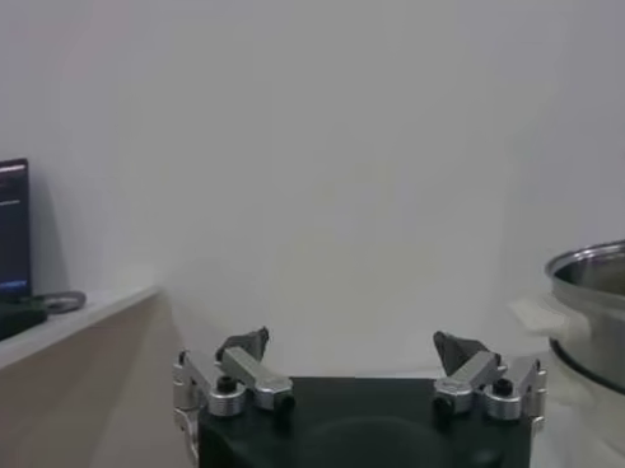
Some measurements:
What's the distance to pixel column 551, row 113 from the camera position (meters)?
0.64m
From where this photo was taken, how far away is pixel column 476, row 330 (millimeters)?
696mm
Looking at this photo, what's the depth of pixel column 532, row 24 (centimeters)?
63cm
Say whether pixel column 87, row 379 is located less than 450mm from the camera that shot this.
no
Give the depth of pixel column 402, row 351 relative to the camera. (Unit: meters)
0.72m
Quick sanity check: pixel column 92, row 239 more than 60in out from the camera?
no
